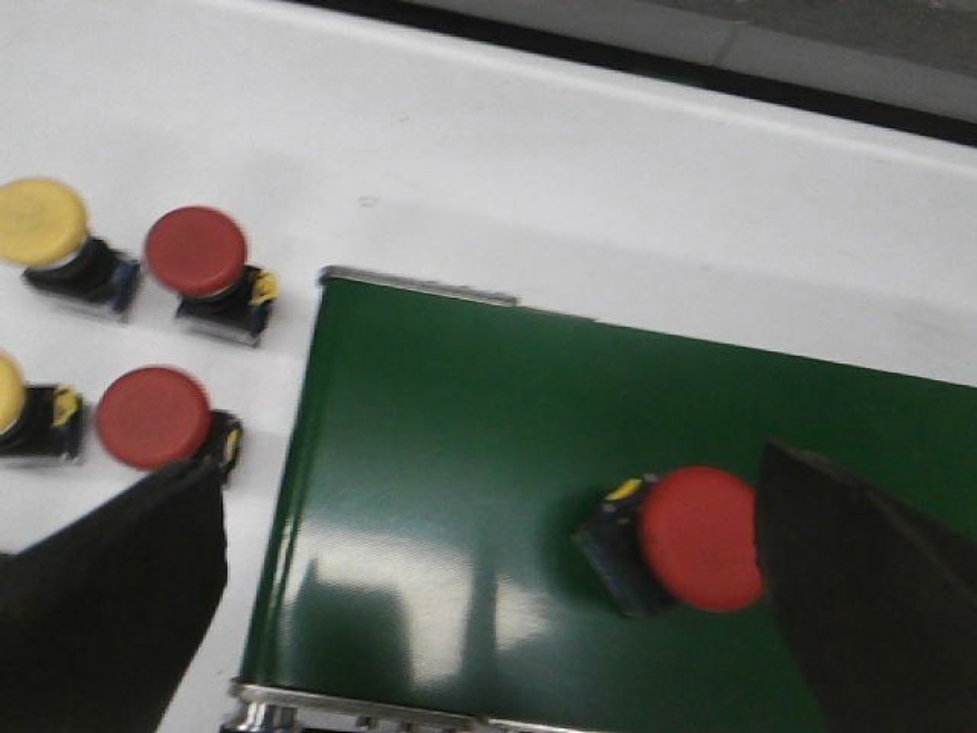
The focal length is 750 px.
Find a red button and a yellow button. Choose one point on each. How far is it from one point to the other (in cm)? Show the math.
Red button: at (696, 515), depth ≈ 22.2 cm
Yellow button: at (41, 214), depth ≈ 28.0 cm
Gap across the image ≈ 24.8 cm
Depth gap = 28.0 − 22.2 = 5.8 cm
Total distance = √(gap across the image² + depth gap²) = √(24.8² + 5.8²) = 25.5 cm
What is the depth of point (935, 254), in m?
0.418
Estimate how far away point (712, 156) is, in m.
0.422
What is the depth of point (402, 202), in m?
0.384
